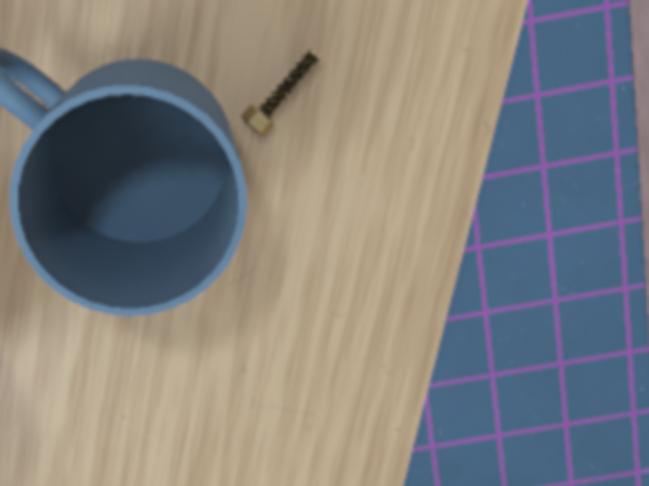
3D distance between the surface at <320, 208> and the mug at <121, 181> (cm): 9
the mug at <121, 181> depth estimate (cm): 44
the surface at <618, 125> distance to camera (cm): 47
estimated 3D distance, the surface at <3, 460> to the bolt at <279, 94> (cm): 23
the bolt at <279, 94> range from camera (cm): 43
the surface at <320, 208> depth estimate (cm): 46
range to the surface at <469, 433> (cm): 51
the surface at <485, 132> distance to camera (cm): 46
